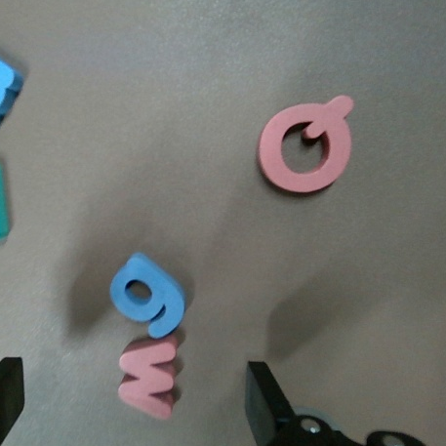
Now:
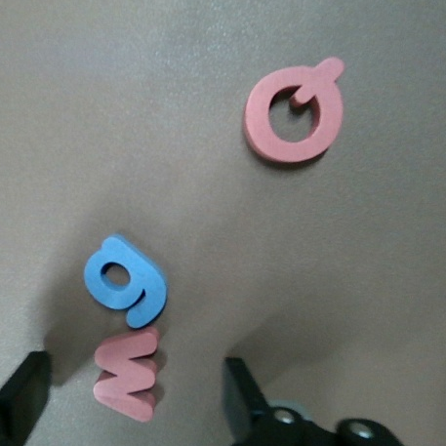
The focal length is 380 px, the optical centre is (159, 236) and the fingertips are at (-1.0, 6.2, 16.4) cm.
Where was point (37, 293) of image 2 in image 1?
[67, 303]
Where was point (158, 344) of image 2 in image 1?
[177, 352]
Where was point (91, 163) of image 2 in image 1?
[116, 188]
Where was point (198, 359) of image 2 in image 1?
[213, 364]
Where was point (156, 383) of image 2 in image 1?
[174, 385]
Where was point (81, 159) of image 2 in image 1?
[106, 184]
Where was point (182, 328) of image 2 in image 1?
[199, 336]
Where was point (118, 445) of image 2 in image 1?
[140, 437]
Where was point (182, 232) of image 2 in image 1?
[200, 252]
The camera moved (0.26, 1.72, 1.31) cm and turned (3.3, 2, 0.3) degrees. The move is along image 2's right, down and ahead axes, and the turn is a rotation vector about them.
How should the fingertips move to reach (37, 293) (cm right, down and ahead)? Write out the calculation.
Match in image 1: (67, 303)
Lens distortion: small
Corrected for the turn = (67, 303) rotated by (-3.3, -2, -0.3) degrees = (52, 327)
Shift in y = 327 - 293 = 34 px
Pixels from centre = 327 - 236 = 91 px
Depth = (focal length * move down - pixels from centre * move ahead) / shift = (380 * 1.72 - 91 * 1.31) / 34 = (653.6 - 119.21) / 34 = 534.39 / 34 = 15.7 cm
Right of the camera = (x - centre x) * depth / focal length = (37 - 159) * 15.7 / 380 = -5.0 cm
Down from the camera = (y - centre y) * depth / focal length = (293 - 236) * 15.7 / 380 = 2.4 cm
Offset = (right, down, depth) - fingertips = (-5.0, 2.4, 15.7) - (-1.0, 6.2, 16.4) = (-4.0, -3.8, -0.7) cm
Between the fingers? no
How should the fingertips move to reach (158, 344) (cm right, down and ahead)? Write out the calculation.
Match in image 1: (177, 352)
Lens distortion: small
Corrected for the turn = (177, 352) rotated by (-3.3, -2, -0.3) degrees = (165, 376)
Shift in y = 376 - 344 = 32 px
Pixels from centre = 376 - 236 = 140 px
Depth = (focal length * move down - pixels from centre * move ahead) / shift = (380 * 1.72 - 140 * 1.31) / 32 = (653.6 - 183.4) / 32 = 470.2 / 32 = 14.7 cm
Right of the camera = (x - centre x) * depth / focal length = (158 - 159) * 14.7 / 380 = 0.0 cm
Down from the camera = (y - centre y) * depth / focal length = (344 - 236) * 14.7 / 380 = 4.2 cm
Offset = (right, down, depth) - fingertips = (0.0, 4.2, 14.7) - (-1.0, 6.2, 16.4) = (1.0, -2.0, -1.7) cm
Between the fingers? no
